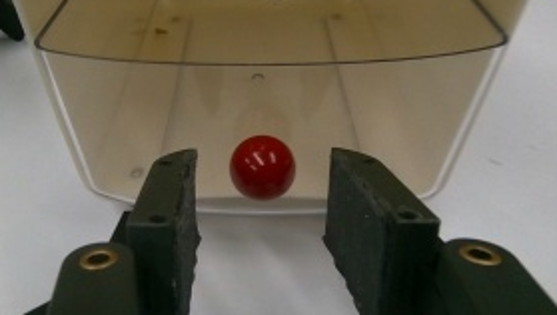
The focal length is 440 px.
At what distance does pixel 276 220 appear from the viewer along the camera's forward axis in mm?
172

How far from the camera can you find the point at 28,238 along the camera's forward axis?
15.8 cm

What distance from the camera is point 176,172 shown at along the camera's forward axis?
0.090 metres

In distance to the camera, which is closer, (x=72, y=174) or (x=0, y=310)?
(x=0, y=310)

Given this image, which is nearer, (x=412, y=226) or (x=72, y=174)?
(x=412, y=226)

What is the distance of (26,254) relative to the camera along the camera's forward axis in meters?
0.153

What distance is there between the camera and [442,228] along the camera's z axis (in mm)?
175

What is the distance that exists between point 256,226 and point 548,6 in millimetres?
273

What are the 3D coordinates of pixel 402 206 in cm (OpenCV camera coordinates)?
(2.1, 0.8, 7.8)

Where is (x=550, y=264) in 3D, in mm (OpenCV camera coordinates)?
(96, 38, 166)

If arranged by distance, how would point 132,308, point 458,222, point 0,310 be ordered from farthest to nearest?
point 458,222, point 0,310, point 132,308

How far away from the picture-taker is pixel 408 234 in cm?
7.4

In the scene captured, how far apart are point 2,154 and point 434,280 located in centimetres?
19.4

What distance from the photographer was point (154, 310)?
73mm

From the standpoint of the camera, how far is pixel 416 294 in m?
0.078

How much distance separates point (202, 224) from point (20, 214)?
7.5 centimetres

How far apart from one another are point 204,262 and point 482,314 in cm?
11.2

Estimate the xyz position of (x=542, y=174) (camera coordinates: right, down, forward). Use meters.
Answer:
(0.111, 0.007, 0.198)

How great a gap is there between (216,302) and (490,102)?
174mm

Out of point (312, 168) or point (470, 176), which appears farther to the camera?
point (470, 176)

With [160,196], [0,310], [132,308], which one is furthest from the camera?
[0,310]

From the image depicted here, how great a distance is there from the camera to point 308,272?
0.157 m

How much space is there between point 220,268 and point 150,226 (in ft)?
0.296
